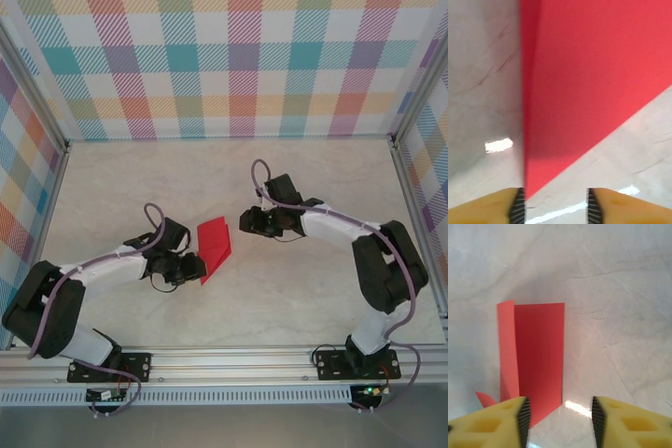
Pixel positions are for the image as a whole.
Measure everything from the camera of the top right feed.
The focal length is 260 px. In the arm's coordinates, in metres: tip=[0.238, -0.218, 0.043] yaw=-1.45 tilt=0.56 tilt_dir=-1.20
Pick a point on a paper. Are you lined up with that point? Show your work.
Paper: pixel (610, 54)
Going straight down, the gripper lands at: (521, 164)
Offset right in the picture ≈ 0.044 m
Offset up in the picture ≈ 0.045 m
Picture right, in the arm's axes = (cos(yaw), sin(yaw)) = (cos(-1.45), sin(-1.45)) = (0.121, -0.993)
Picture up, in the arm's axes = (-sin(yaw), cos(yaw)) = (0.993, 0.121)
Move = offset right × picture right + offset up × picture up = 0.044 × (0.121, -0.993) + 0.045 × (0.993, 0.121) = (0.050, -0.038) m
Target = tip + move = (0.238, -0.218) + (0.050, -0.038) = (0.288, -0.256) m
Length of the move = √(0.050² + (-0.038)²) = 0.063 m
Lined up (within 0.02 m)? 0.063 ≥ 0.02, so no
